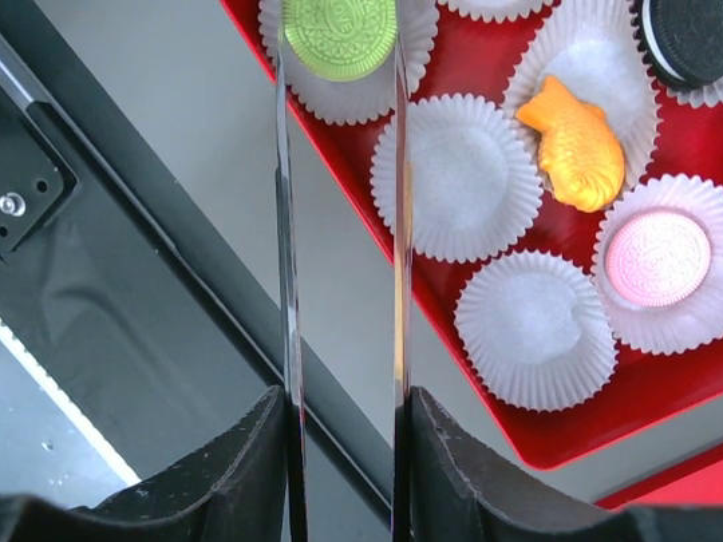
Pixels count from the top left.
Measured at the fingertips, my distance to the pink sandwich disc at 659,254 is 17 centimetres.
